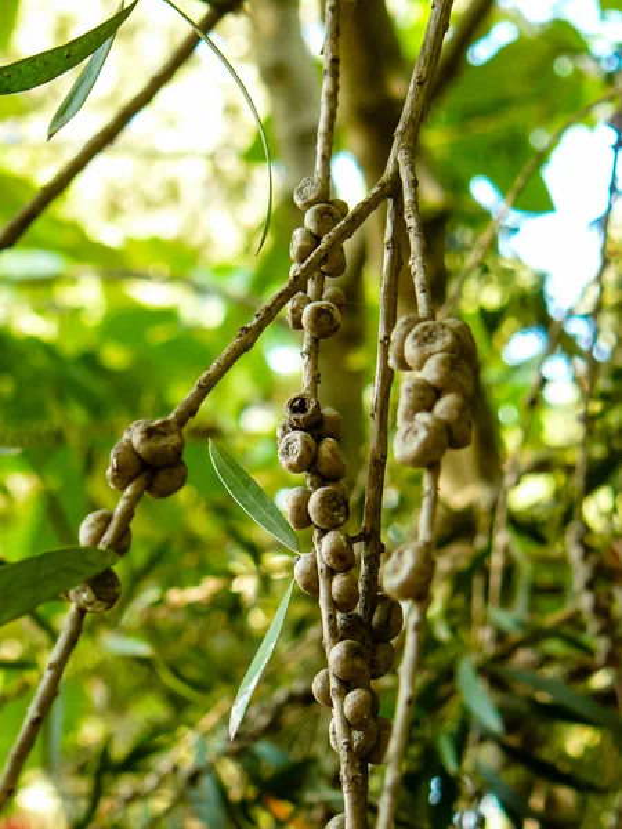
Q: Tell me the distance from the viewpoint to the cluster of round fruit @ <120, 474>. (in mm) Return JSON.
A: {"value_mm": 164}
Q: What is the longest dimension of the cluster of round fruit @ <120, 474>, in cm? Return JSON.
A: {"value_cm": 2.5}
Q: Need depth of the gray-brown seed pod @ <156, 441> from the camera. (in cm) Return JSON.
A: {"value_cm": 16.3}
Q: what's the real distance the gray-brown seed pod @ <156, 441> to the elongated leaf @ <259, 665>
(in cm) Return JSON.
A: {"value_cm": 2.9}
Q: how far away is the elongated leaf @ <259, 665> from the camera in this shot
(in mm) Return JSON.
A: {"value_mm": 160}
